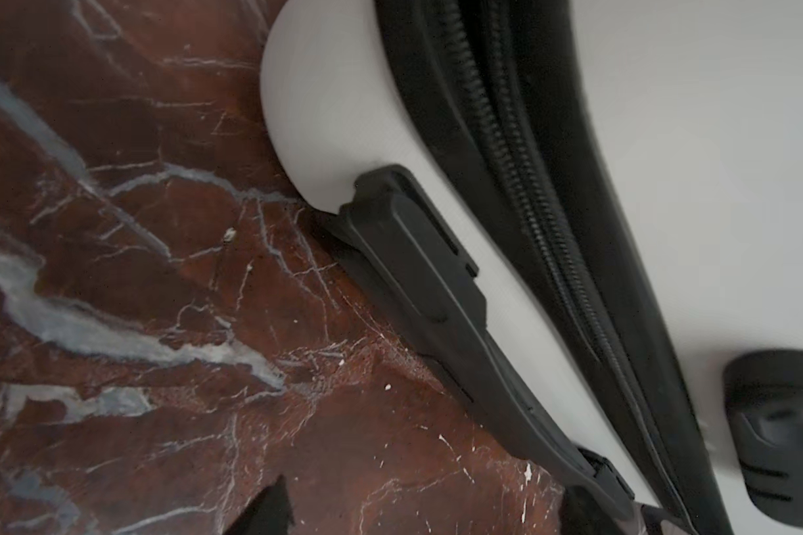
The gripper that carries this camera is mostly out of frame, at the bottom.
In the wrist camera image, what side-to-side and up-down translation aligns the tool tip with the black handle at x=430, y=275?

right: 3 millimeters, up: 27 millimeters

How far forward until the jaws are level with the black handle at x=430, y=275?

51 millimeters

